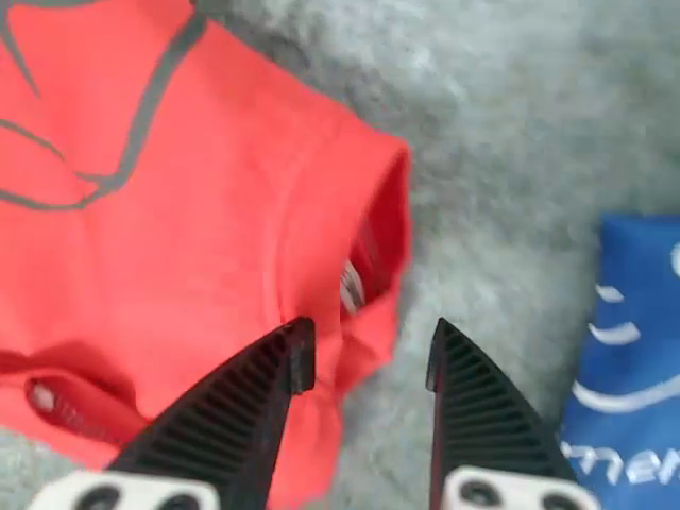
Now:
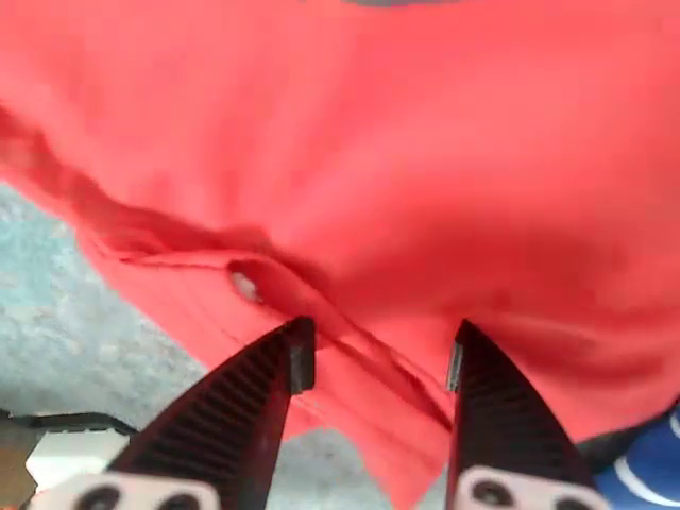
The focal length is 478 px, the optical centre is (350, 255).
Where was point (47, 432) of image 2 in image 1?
out of view
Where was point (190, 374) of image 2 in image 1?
hidden
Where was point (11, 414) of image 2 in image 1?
out of view
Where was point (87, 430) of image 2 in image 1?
out of view
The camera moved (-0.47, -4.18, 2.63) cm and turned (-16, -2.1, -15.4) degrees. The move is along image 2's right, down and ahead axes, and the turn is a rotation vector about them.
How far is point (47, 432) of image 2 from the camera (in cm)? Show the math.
Match in image 1: out of view, so can't triangulate
Depth ≈ 23.7 cm
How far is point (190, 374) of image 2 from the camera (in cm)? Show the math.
Match in image 1: hidden, so can't triangulate
Depth ≈ 18.2 cm
